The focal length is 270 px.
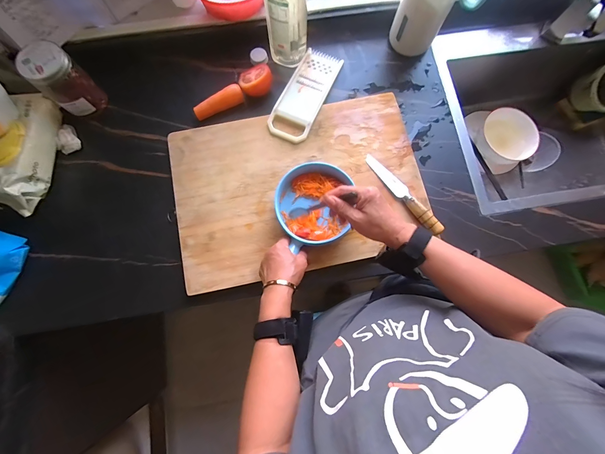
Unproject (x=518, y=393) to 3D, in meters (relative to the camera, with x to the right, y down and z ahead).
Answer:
(0.159, 0.122, 0.203)

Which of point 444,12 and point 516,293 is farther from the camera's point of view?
point 444,12

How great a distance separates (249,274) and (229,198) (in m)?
0.16

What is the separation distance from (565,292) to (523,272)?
0.17 m

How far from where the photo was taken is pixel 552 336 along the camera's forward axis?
0.922ft

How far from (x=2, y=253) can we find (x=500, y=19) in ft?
4.05

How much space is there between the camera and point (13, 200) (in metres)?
0.50

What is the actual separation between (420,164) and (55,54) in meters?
0.72

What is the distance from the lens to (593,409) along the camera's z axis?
18.3cm

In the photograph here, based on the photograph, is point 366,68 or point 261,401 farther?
point 366,68

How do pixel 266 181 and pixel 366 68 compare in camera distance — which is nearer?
pixel 266 181

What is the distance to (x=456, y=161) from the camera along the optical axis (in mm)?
595

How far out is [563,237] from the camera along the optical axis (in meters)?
0.55

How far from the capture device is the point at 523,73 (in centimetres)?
73.7

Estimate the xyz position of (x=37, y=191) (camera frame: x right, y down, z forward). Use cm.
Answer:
(-50.6, -6.7, 52.4)

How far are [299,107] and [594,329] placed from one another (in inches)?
21.82

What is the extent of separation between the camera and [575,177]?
773 millimetres

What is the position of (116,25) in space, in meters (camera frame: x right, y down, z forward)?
(-0.414, -0.446, 0.610)

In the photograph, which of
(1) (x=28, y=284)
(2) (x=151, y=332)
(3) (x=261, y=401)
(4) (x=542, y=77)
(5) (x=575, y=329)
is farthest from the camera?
(2) (x=151, y=332)

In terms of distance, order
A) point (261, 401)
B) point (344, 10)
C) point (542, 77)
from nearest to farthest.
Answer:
point (261, 401) → point (344, 10) → point (542, 77)

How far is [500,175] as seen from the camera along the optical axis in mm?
796

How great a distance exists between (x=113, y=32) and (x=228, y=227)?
51.8cm

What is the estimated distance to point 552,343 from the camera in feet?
0.90
